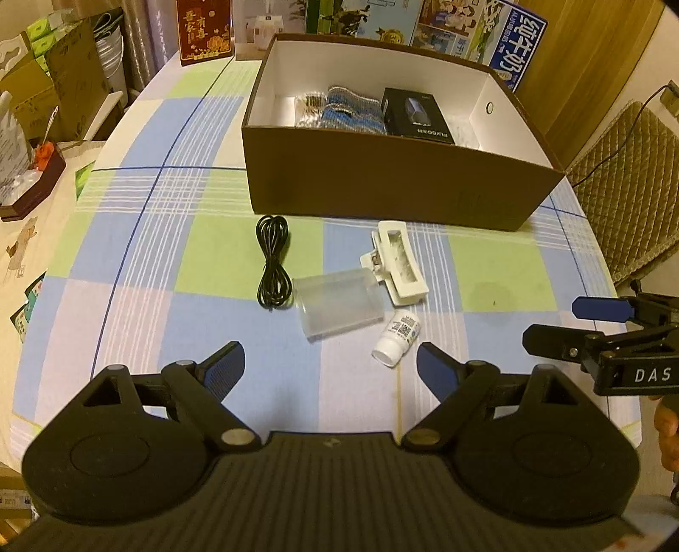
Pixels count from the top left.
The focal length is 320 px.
[request] How far is the surface at (124, 175) from where the picture was taken, in inches?
[reply] 13.7 inches
[request] From the camera's viewpoint, is the surface at (288, 194) closer in than the surface at (338, 91)? Answer yes or no.
[reply] yes
[request] distance camera the surface at (389, 208)
[inches]
[reply] 13.2 inches
[request] I want to know how far the surface at (288, 194) is from the surface at (389, 208). [inches]
[reply] 4.3 inches
[request] The surface at (405, 368) is how far from the camera, in inches?
[reply] 10.8 inches
